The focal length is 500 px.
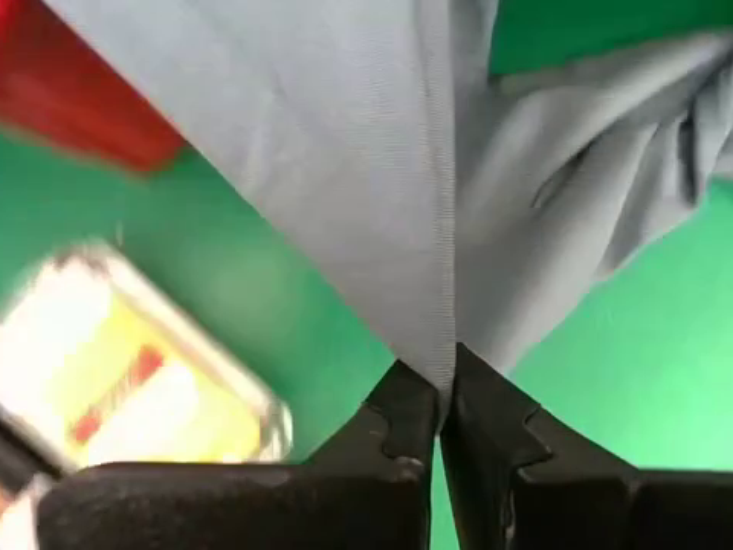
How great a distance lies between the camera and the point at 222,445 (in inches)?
9.11

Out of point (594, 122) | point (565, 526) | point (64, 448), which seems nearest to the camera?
point (565, 526)

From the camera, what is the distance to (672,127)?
0.915ft

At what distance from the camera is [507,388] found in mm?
80

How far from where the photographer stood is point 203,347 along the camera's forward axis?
0.259 meters

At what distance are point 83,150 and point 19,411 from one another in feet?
0.394

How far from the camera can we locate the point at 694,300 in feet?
0.989

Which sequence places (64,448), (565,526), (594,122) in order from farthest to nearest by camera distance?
(594,122) > (64,448) > (565,526)

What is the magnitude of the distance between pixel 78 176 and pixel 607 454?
29.0 cm

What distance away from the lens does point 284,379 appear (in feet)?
0.921

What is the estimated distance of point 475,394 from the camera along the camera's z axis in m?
0.078

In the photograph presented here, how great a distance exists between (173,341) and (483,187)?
0.181 m

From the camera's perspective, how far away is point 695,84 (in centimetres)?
28.1

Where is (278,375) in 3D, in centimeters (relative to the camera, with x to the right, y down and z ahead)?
(-5.0, 5.7, 28.0)

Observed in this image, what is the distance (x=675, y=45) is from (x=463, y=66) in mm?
126

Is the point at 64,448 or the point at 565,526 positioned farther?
the point at 64,448

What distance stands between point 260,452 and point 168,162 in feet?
0.526

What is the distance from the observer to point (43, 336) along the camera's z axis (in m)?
0.220

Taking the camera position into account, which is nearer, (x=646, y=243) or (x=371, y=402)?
(x=371, y=402)

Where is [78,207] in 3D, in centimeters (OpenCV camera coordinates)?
(-15.6, -3.7, 27.0)

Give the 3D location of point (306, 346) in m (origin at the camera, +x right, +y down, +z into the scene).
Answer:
(-0.034, 0.040, 0.282)

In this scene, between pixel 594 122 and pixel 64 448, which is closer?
pixel 64 448

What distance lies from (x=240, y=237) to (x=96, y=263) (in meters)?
0.073
